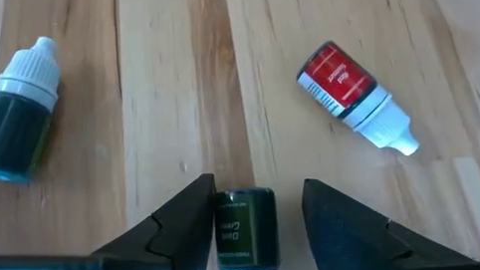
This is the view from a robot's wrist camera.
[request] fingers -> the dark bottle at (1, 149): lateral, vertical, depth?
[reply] About 7.7 centimetres left, 2.1 centimetres up and 1.1 centimetres back.
